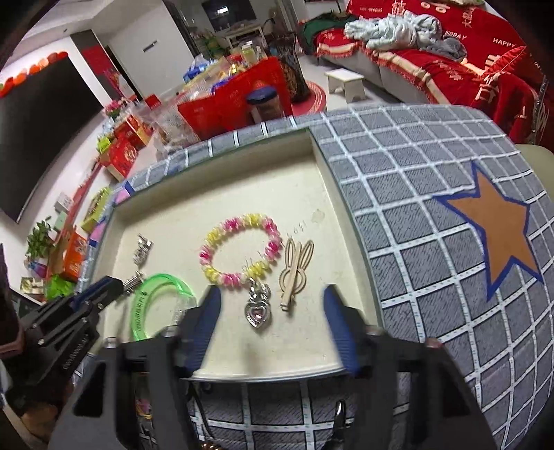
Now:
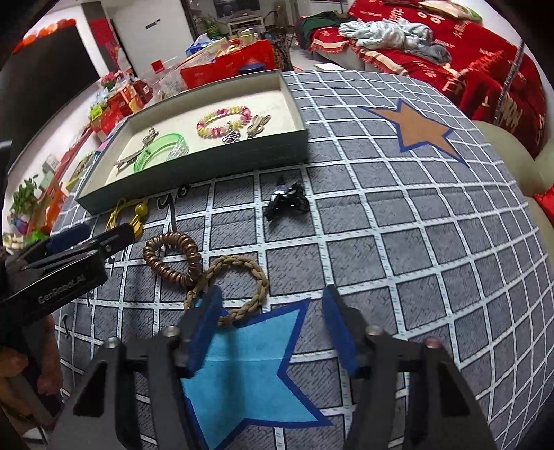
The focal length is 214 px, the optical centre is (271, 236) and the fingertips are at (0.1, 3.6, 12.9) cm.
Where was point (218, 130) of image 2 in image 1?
[233, 278]
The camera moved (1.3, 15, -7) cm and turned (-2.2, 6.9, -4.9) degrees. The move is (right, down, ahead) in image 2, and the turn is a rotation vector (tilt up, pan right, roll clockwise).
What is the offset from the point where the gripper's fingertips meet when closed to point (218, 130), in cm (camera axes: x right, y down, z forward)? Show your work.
Match in image 1: (233, 278)
Lens distortion: too large to triangulate
Depth by eye ≈ 22.7 cm
Right of the camera ≈ -6.3 cm
Down from the camera ≈ -12.7 cm
From the fingertips = (right, down, depth) - fingertips = (-6.3, -12.7, 22.7) - (0.1, 3.6, 12.9) = (-6.4, -16.3, 9.8) cm
Between the fingers? no
